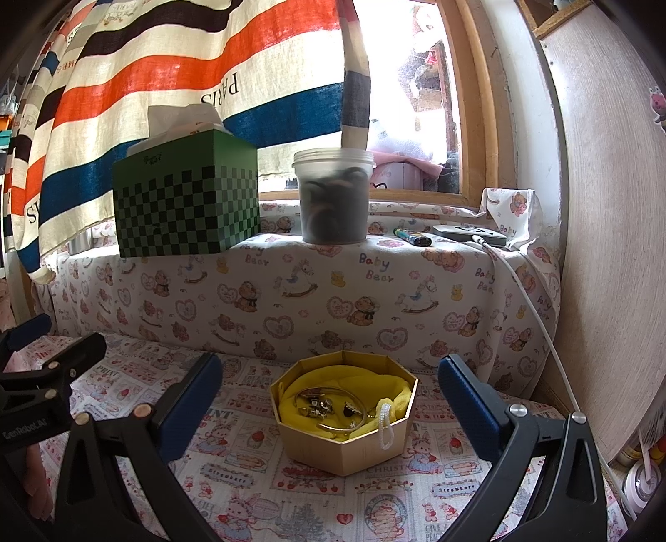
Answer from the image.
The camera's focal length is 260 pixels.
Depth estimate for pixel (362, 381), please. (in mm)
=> That's 229 mm.
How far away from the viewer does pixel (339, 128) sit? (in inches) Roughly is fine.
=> I'd say 10 in.
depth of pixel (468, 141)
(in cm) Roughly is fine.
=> Pixel (468, 141) sits about 34 cm away.
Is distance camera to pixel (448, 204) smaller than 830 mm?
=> Yes.
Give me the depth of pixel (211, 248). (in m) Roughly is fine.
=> 0.25 m or so.
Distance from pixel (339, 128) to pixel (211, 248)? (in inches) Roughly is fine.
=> Around 8 in, point to point.
